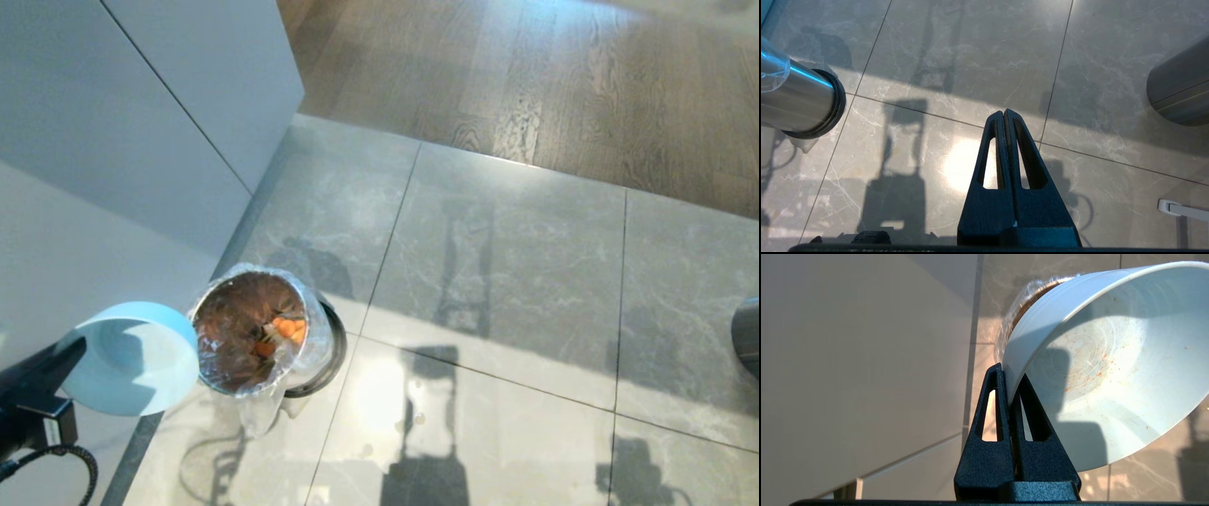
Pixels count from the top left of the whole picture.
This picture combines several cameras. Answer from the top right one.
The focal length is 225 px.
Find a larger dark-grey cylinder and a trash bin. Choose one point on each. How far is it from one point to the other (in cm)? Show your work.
Larger dark-grey cylinder: pixel (1180, 87), depth ≈ 55.7 cm
Trash bin: pixel (799, 101), depth ≈ 56.6 cm
Offset across the image ≈ 96.7 cm
Depth offset = 56.6 - 55.7 = 0.9 cm
Distance = √(offset across the image² + depth offset²) = √(96.7² + 0.9²) = 96.7 cm
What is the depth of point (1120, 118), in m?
0.65
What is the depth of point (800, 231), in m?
0.64
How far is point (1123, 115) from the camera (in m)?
0.65
